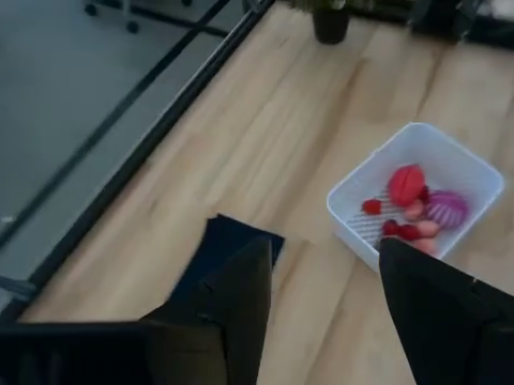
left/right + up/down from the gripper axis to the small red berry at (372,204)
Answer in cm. right by 10.4 cm / down by 13.5 cm
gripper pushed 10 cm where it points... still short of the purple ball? yes
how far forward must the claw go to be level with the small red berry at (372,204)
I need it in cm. approx. 38.7 cm
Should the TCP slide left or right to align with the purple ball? right
